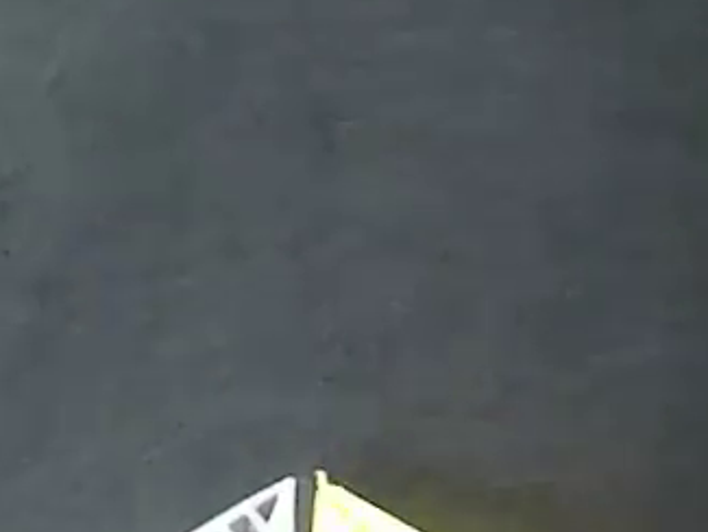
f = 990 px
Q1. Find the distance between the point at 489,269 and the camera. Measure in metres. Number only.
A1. 0.137

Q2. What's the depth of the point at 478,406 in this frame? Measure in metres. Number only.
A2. 0.134

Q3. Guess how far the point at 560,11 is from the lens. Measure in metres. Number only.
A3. 0.142

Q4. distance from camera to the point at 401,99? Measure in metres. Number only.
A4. 0.141

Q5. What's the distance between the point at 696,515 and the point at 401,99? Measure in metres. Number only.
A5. 0.070

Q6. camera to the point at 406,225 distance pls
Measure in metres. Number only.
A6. 0.138

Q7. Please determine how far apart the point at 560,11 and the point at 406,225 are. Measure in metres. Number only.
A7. 0.037

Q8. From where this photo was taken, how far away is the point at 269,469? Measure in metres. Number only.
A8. 0.134

